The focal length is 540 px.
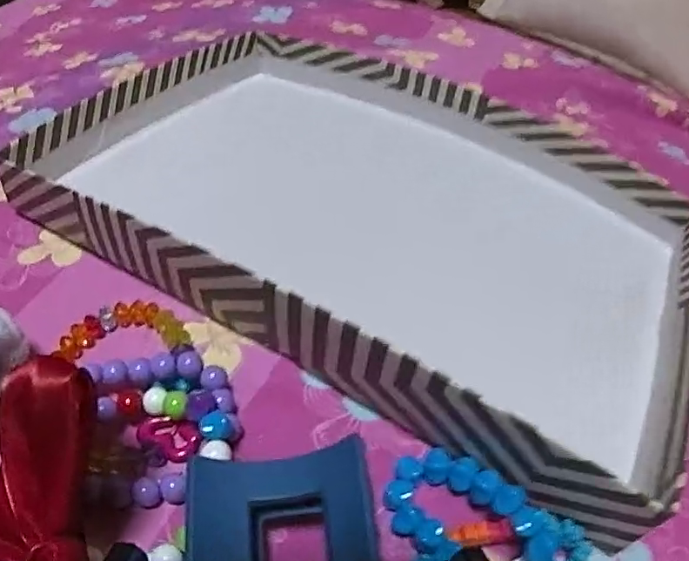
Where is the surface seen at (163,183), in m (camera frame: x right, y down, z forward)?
(-0.095, -0.056, 0.275)

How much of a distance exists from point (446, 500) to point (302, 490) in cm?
5.7

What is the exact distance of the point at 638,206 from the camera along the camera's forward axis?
29.6cm

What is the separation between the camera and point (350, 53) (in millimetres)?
353

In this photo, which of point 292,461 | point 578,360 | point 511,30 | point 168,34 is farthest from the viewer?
point 511,30

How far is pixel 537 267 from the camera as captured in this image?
0.255 m

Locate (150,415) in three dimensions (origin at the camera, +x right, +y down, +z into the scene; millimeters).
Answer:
(-66, 44, 166)

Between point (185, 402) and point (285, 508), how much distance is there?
0.170 feet

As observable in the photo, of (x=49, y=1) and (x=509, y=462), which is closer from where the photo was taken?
(x=509, y=462)

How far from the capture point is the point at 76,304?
20.8 cm

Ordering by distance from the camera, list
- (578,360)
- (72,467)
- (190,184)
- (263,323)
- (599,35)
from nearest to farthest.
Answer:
(72,467) < (263,323) < (578,360) < (190,184) < (599,35)

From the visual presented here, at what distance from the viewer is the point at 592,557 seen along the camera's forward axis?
14.9cm

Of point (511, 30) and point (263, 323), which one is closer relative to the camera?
point (263, 323)

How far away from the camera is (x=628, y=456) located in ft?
0.590

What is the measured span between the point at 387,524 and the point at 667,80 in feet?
2.854

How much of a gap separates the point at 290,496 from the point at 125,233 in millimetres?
126

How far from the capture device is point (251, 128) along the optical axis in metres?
0.325

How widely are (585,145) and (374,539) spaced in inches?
10.88

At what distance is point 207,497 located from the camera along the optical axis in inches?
4.89

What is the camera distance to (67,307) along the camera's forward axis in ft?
0.679

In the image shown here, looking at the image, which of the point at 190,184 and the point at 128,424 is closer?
the point at 128,424

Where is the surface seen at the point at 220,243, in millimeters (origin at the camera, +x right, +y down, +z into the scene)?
(-56, -18, 241)

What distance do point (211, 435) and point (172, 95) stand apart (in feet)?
0.854
